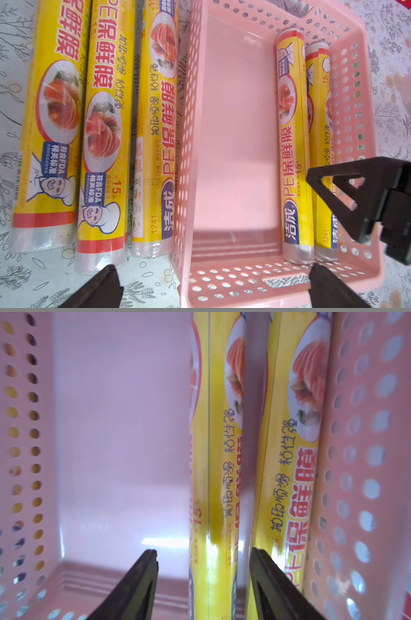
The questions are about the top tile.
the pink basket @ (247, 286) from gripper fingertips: 5 inches
